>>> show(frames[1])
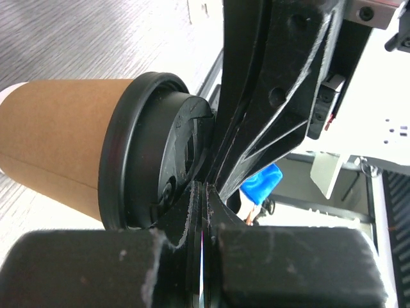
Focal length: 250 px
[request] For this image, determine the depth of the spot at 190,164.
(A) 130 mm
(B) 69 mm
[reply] A
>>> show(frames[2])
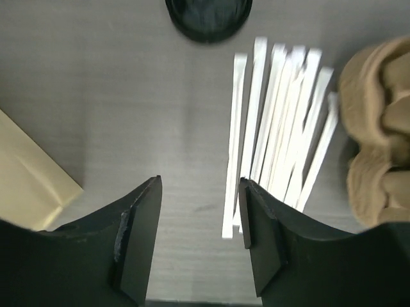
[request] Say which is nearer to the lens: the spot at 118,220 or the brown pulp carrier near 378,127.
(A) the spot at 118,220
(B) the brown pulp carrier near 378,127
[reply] A
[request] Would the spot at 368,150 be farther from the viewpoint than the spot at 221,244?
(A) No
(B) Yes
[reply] A
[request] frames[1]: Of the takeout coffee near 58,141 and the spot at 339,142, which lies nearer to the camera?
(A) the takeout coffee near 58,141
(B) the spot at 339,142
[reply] A
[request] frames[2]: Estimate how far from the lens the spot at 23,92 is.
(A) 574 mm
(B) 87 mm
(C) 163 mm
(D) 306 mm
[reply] D
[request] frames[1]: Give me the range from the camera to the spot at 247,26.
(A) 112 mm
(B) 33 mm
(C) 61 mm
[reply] A
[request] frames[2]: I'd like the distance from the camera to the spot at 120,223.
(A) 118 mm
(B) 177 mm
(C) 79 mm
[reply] C
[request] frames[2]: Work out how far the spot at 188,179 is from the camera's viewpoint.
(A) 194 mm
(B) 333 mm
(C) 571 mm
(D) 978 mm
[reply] B
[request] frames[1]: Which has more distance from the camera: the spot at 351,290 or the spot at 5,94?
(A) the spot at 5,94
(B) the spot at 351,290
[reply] A
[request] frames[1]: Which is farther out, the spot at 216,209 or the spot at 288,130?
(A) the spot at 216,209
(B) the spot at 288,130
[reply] B
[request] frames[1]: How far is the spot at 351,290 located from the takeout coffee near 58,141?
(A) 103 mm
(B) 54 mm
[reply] A
